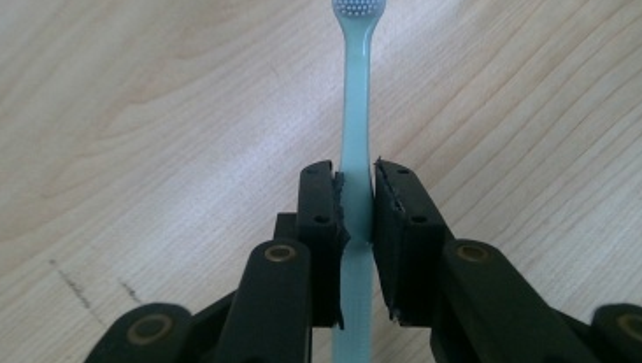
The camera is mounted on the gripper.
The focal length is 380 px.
Taking 3 inches as the threshold, is the spot at (455,121) beyond it from the camera?
(1) No
(2) Yes
2

Taking 5.7 inches as the threshold, is the spot at (209,325) beyond it from the camera?
(1) Yes
(2) No
2

Taking 5.4 inches as the threshold, is the spot at (514,293) beyond it from the camera?
(1) Yes
(2) No
2

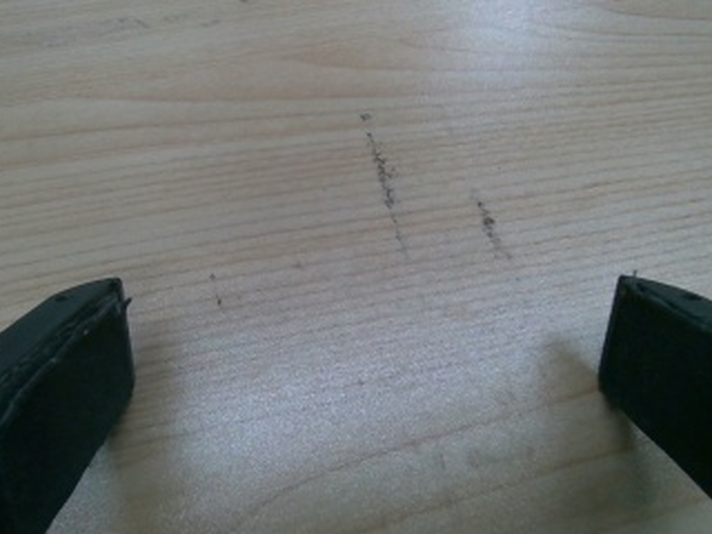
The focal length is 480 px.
Taking 10 inches as the threshold, is the spot at (648,259) beyond it from the camera?
(1) No
(2) Yes
1

Taking 2 inches as the threshold, is the spot at (339,368) beyond it from the camera?
(1) Yes
(2) No
1

Taking 5.4 inches as the threshold, is the spot at (239,357) beyond it from the camera?
(1) Yes
(2) No
2

